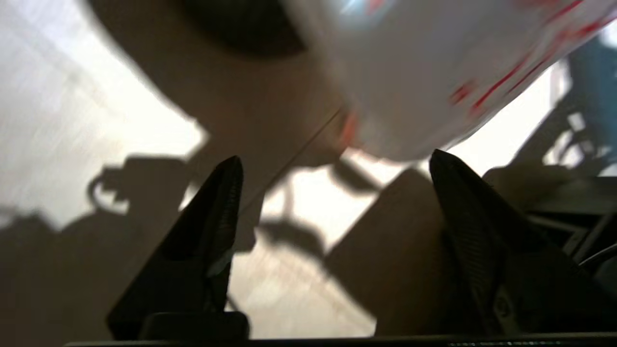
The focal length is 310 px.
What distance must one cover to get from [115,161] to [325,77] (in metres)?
0.232

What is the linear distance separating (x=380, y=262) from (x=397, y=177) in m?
0.115

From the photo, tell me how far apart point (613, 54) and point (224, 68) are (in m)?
0.621

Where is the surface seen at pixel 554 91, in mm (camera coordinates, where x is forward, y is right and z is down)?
(478, 382, -136)

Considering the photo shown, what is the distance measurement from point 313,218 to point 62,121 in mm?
261

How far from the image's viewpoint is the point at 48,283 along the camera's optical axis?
0.943ft

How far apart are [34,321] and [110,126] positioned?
0.193 m

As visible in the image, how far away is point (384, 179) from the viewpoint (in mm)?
399

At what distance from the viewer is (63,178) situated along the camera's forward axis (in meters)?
0.282

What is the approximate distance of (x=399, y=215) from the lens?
41.4 cm

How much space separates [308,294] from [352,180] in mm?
150

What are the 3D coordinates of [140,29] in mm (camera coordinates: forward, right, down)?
(288, -155, -139)

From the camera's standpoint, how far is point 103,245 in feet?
0.979

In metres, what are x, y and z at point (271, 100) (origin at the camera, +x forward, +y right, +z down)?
(0.335, -0.039, -0.084)

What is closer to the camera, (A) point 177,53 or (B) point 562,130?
(A) point 177,53

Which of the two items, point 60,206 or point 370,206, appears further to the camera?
point 370,206

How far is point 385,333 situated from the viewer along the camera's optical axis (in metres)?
0.435

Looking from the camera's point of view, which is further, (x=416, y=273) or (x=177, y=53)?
(x=416, y=273)

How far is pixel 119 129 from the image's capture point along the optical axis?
0.293m

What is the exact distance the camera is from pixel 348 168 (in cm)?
37.6

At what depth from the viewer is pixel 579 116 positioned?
50.1 centimetres
